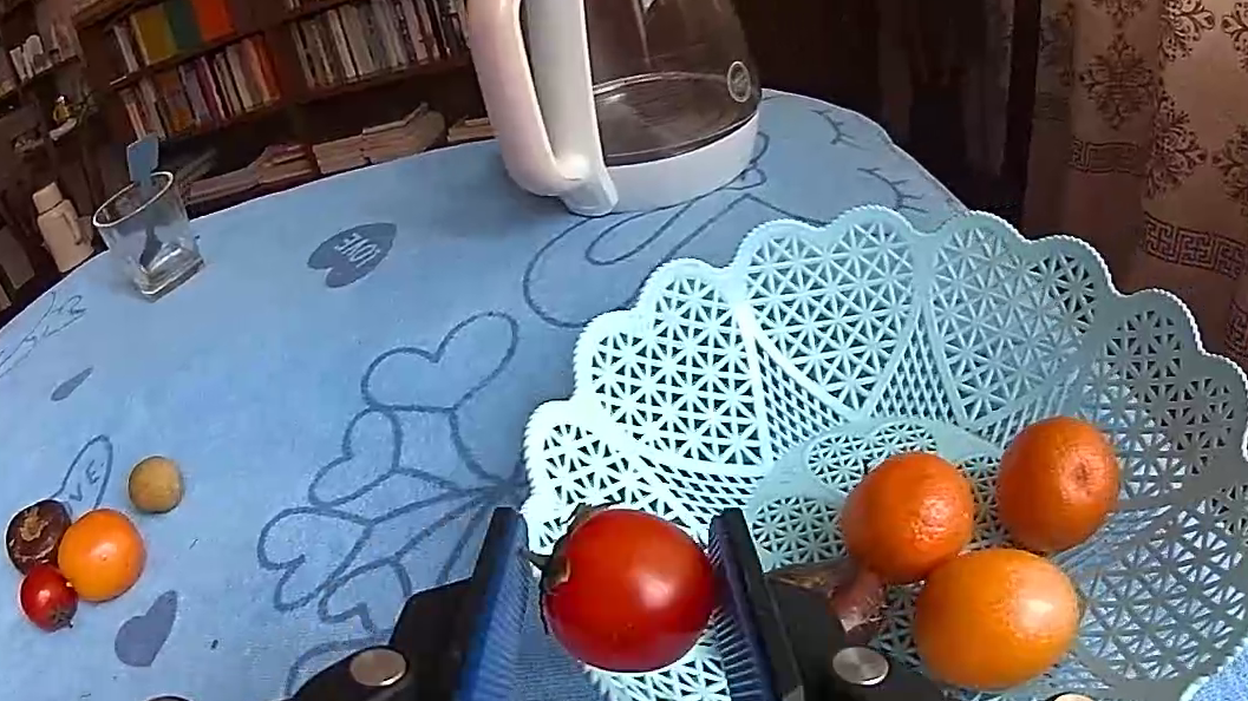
is the red tomato thinner than 6 centimetres across
(Y/N)
Y

Guess how far the red tomato is from the lens. Use a full sentence.
The camera sees the red tomato at a depth of 11.0 centimetres.

hey which is further back, the white handle or the light blue lattice basket
Use a full sentence.
Between the white handle and the light blue lattice basket, the more distant from the lens is the white handle.

Checking: how far is the chair from my camera right now? Tell me briefly.
The chair appears at a camera distance of 103.6 centimetres.

Can you measure the light blue lattice basket at (857, 309) to the white handle at (516, 78)? Use a full sentence.
The white handle lies at a distance from the light blue lattice basket of about 19.3 centimetres.

